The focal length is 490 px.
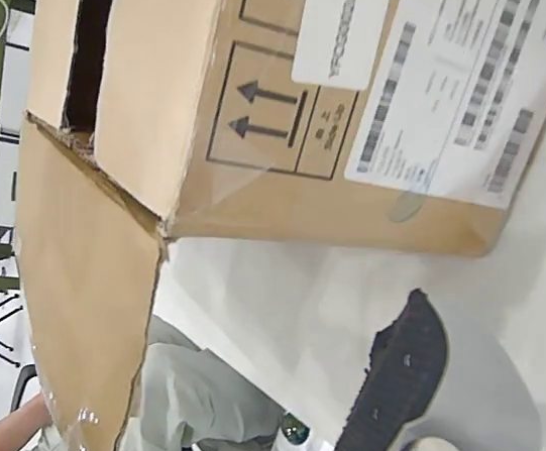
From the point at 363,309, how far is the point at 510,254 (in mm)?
83

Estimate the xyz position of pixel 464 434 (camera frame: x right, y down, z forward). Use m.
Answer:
(0.030, 0.033, 0.079)

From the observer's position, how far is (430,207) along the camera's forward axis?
19.9cm

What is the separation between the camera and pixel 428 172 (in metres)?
0.193

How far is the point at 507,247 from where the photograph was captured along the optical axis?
228 millimetres

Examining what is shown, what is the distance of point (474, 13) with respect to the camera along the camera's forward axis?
0.181 meters

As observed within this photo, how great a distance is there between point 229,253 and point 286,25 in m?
0.266

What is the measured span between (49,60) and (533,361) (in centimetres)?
32.1

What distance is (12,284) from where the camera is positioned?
2.927 ft

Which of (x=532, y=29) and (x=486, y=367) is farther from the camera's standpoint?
(x=532, y=29)

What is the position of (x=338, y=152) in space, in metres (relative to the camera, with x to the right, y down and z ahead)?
(0.020, -0.023, 0.168)

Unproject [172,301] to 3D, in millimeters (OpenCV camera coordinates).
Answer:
(-103, 76, 478)

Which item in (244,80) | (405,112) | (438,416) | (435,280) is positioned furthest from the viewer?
(435,280)

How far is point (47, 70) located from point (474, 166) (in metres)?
0.267

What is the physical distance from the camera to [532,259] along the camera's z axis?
0.219 meters

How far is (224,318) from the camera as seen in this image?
1.290 ft

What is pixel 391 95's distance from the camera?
6.78 inches

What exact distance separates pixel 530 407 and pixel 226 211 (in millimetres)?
95

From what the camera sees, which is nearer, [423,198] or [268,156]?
[268,156]

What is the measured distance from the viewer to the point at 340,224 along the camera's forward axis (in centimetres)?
17.8

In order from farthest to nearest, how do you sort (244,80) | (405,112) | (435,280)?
(435,280), (405,112), (244,80)

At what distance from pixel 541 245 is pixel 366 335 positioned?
9.8cm

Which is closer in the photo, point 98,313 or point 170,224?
point 170,224
